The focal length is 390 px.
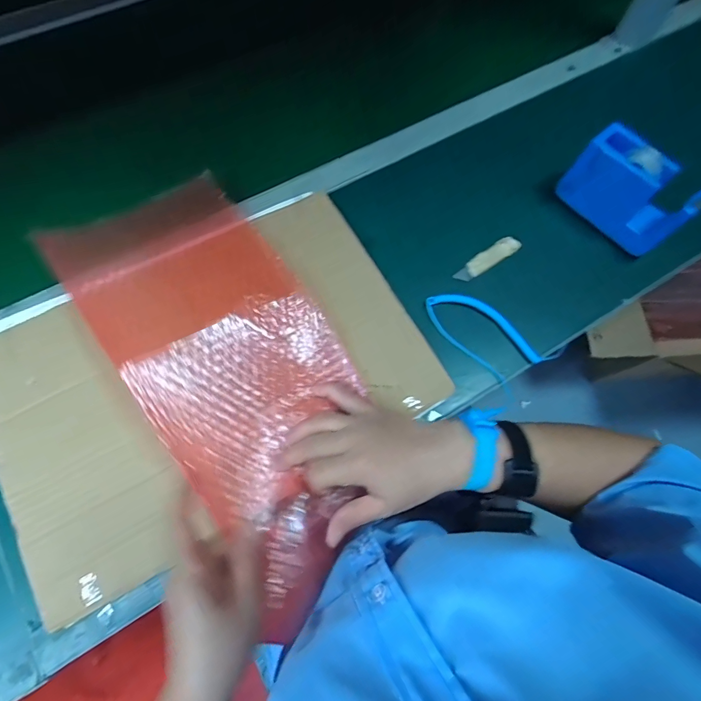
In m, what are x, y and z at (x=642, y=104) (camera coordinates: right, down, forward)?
(0.496, -0.417, 0.669)

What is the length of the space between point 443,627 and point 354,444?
143 millimetres

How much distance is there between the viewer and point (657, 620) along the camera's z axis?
0.627 feet

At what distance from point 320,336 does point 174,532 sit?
0.210m

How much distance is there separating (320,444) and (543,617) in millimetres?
193

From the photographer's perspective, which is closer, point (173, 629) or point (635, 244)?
point (173, 629)

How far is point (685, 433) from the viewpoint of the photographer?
1.214 meters

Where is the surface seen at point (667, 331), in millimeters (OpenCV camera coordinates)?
(907, -52, 1116)

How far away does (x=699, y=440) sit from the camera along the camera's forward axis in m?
1.203

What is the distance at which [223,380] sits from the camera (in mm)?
358

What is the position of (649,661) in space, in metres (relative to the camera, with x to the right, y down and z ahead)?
(0.142, 0.148, 0.182)

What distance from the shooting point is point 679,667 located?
0.176 metres

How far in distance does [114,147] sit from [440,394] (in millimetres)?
552

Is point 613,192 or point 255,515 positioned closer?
point 255,515

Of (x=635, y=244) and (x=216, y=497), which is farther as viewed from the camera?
(x=635, y=244)

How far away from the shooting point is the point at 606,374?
1.151 m

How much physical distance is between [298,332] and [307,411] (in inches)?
3.13

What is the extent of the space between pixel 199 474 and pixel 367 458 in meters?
0.142

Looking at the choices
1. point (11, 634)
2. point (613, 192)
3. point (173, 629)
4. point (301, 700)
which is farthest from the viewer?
point (613, 192)

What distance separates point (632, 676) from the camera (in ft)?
0.592

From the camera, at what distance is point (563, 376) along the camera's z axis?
122.9 cm

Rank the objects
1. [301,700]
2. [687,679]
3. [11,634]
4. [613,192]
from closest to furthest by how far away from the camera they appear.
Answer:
[687,679], [301,700], [11,634], [613,192]

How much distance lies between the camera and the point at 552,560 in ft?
0.780
